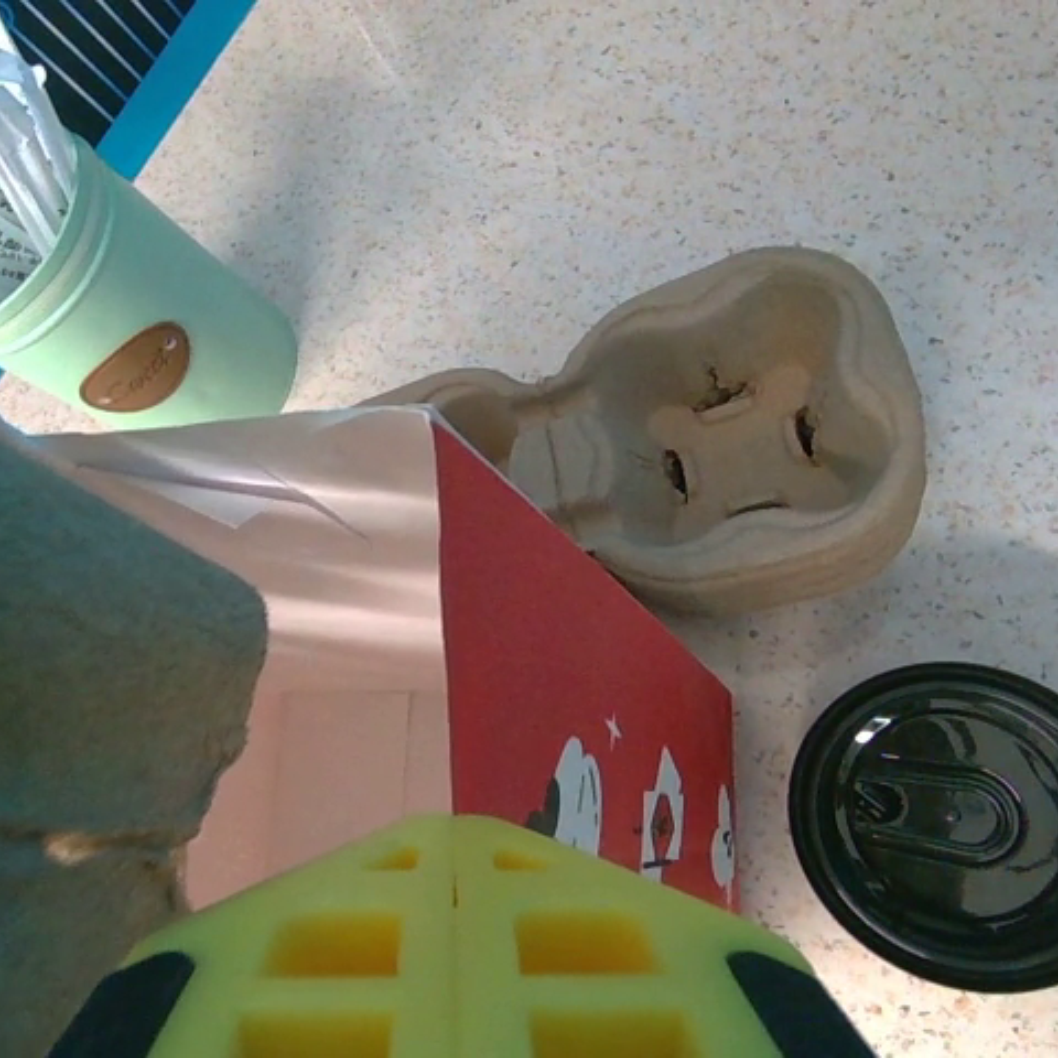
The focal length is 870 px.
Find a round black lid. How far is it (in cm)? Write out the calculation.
Pixel: (968, 818)
Endpoints: (966, 664), (966, 988)
Span in the image = 988 - 664 = 324 px
True span ≈ 8.9 cm
Depth = focal length * true span / span in the image = 870 * 8.9 / 324 = 23.9 cm
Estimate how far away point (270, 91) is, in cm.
55.5
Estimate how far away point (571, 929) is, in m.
0.071
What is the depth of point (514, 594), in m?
0.134
